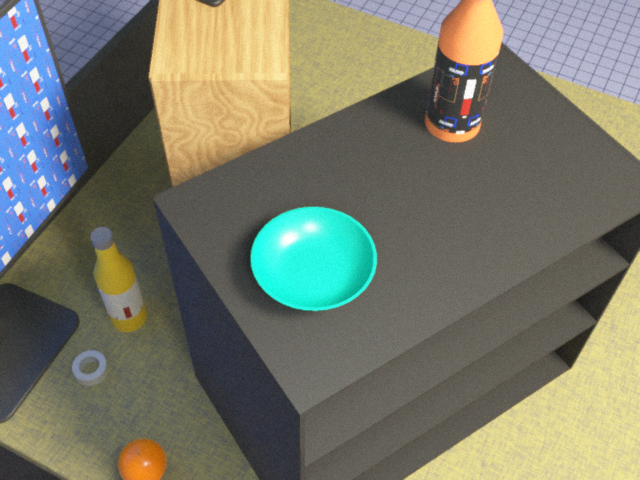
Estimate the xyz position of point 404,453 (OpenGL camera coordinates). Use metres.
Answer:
(0.128, -0.323, -1.228)

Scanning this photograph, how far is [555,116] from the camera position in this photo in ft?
3.36

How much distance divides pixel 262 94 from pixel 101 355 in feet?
1.81

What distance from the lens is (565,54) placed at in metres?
2.90

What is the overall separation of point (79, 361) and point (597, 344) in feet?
2.78

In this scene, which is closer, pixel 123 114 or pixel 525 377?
pixel 525 377

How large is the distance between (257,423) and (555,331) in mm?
467

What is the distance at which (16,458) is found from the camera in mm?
1696

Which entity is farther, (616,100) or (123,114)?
(616,100)

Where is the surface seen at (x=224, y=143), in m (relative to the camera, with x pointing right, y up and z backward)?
(-0.125, 0.126, -1.063)

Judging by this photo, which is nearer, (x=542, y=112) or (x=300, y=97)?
(x=542, y=112)

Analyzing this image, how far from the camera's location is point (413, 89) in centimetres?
105.0

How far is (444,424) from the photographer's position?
125.7 cm

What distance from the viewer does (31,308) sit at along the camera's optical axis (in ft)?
4.47

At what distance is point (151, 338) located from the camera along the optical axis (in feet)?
4.41

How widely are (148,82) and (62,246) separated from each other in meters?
0.38

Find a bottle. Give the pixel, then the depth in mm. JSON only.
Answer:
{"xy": [117, 283], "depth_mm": 1237}

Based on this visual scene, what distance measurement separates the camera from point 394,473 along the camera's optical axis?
121.0cm
